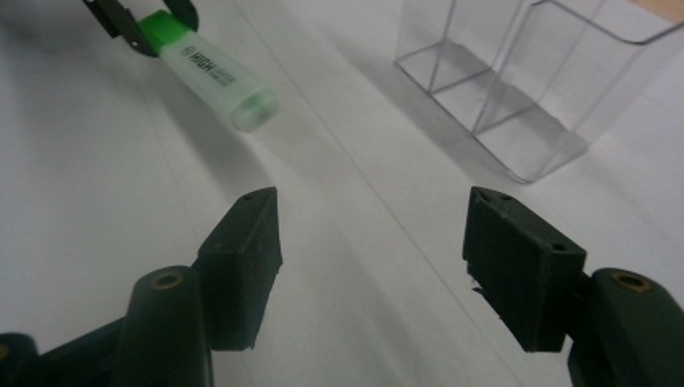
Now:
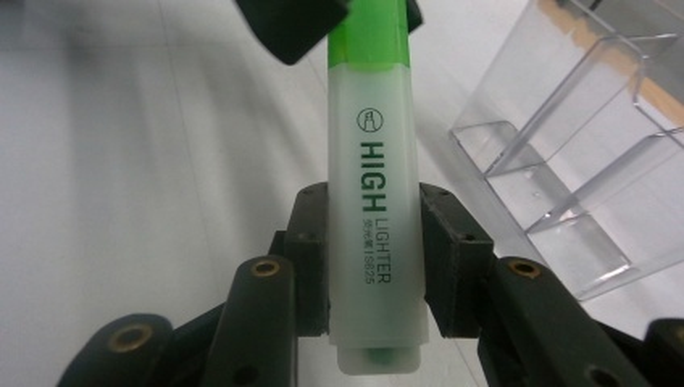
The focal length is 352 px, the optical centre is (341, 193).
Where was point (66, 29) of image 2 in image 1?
[36, 54]
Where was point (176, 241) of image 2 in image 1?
[155, 201]
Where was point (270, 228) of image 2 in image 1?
[234, 176]
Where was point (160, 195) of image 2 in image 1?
[137, 169]
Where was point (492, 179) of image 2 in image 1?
[438, 95]
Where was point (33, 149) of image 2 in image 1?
[26, 155]
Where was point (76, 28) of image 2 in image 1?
[44, 50]
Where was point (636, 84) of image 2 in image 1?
out of view
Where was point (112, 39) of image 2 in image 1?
[76, 53]
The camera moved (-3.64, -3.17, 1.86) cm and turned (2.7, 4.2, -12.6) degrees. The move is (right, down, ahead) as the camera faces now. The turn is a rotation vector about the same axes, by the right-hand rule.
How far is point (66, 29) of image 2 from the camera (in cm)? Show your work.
Same point in image 1: (36, 54)
Lens distortion: small
Without the rotation = (36, 54) rotated by (-2.7, -4.2, 12.6) degrees = (34, -4)
Shift in y = -4 - 29 = -33 px
Pixels from centre = -4 - 193 = -197 px
Depth = (focal length · move down - pixels from centre · move ahead) / shift = (352 · (-3.17) - (-197) · 1.86) / (-33) = (-1115.84 - (-366.42)) / (-33) = -749.42 / (-33) = 22.7 cm
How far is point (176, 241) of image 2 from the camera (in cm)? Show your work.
Same point in image 1: (155, 201)
Lens distortion: small
Without the rotation = (155, 201) rotated by (-2.7, -4.2, 12.6) degrees = (122, 173)
Shift in y = 173 - 241 = -68 px
Pixels from centre = 173 - 193 = -20 px
Depth = (focal length · move down - pixels from centre · move ahead) / shift = (352 · (-3.17) - (-20) · 1.86) / (-68) = (-1115.84 - (-37.2)) / (-68) = -1078.64 / (-68) = 15.9 cm
